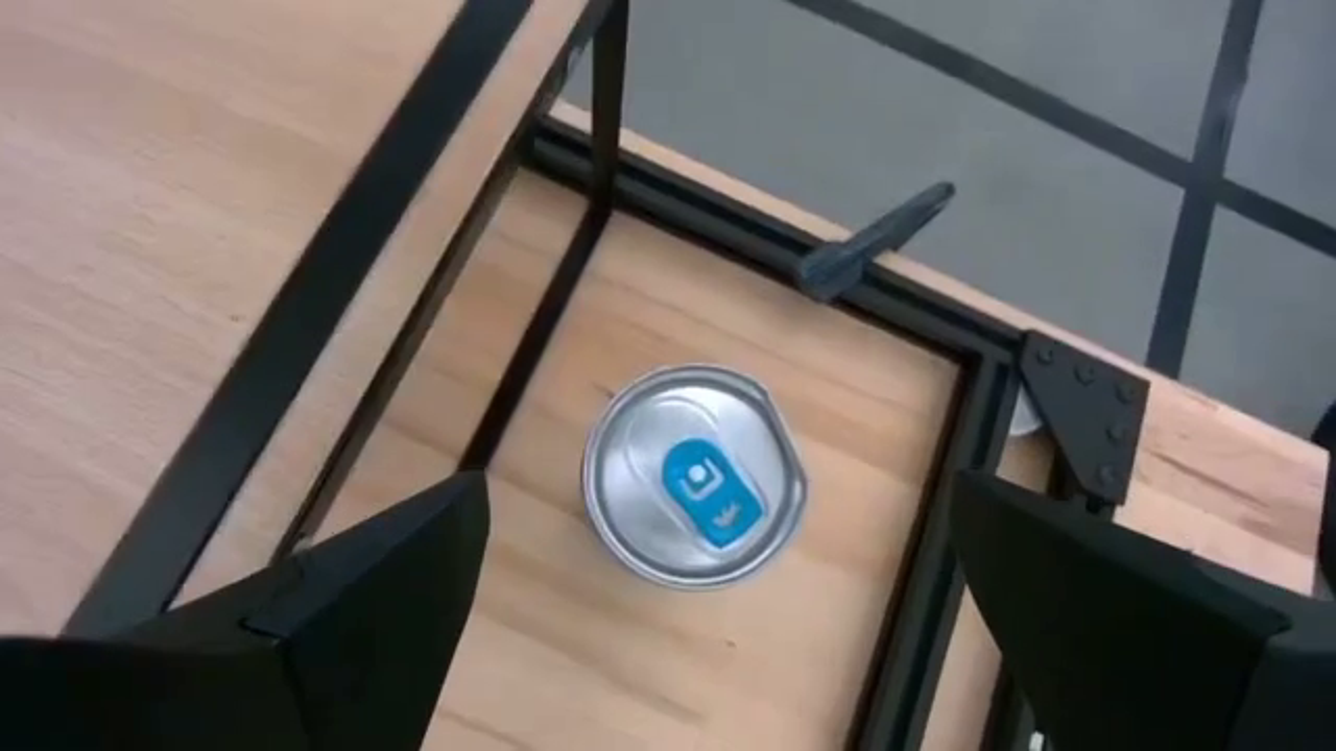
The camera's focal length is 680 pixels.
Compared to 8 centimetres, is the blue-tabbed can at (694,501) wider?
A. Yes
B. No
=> B.
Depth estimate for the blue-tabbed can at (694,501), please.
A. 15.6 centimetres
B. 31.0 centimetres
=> A.
